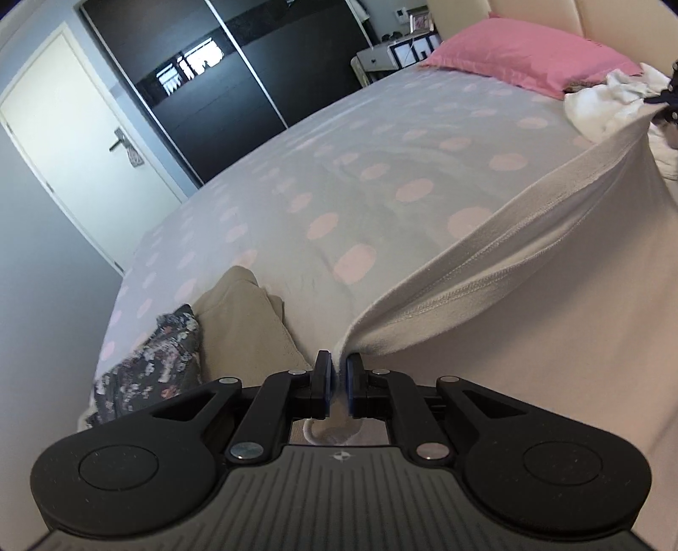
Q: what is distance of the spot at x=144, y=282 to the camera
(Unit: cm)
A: 87.3cm
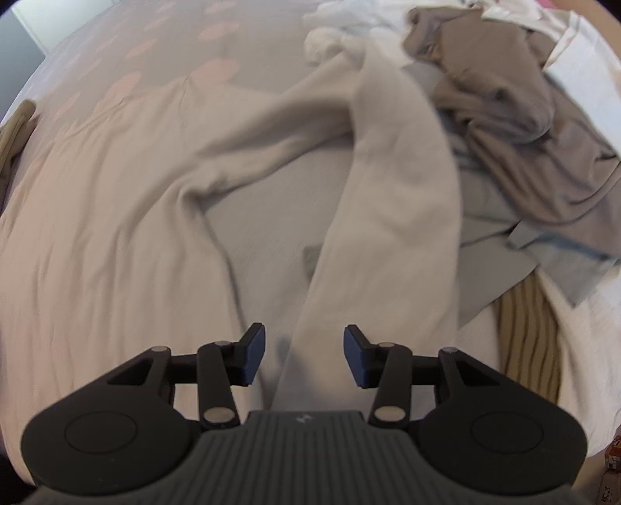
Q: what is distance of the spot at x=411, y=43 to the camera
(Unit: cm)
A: 21.5cm
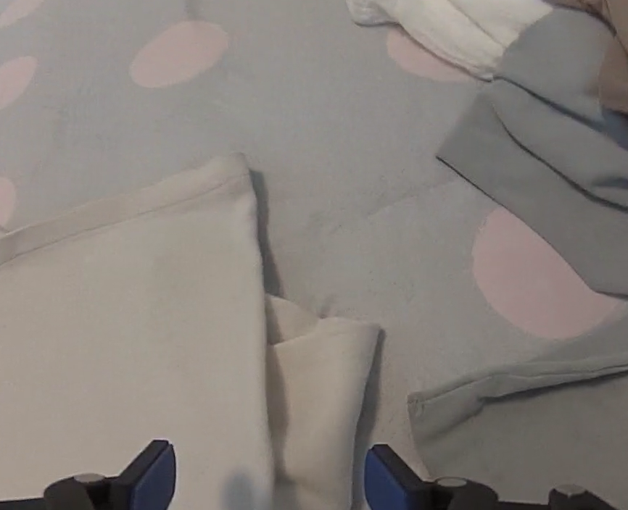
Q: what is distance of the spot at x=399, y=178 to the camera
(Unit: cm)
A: 26.5cm
